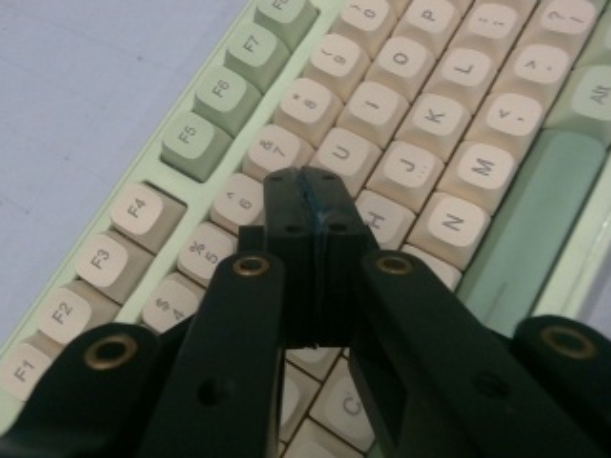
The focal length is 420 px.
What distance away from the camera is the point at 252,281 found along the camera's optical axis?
0.242ft

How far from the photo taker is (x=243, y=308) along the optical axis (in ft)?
0.218

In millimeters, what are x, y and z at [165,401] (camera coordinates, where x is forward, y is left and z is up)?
(49, 17, -21)

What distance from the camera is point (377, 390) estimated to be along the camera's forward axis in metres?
0.077

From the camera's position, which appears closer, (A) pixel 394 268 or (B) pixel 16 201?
(A) pixel 394 268

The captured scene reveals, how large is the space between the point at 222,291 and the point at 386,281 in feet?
0.096

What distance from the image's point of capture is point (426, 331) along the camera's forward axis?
63 millimetres

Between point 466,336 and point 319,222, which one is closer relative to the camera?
point 466,336

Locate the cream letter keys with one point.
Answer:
(434, 115)

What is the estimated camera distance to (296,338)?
3.73 inches

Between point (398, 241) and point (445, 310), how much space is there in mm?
82

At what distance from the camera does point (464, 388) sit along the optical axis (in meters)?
0.053

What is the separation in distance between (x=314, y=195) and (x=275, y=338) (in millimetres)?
51

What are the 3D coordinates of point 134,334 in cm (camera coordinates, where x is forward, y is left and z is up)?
(6.2, 2.6, -1.6)

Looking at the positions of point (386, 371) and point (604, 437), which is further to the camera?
point (386, 371)

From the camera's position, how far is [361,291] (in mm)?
80

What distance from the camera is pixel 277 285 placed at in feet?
0.239

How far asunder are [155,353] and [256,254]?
2.9 centimetres
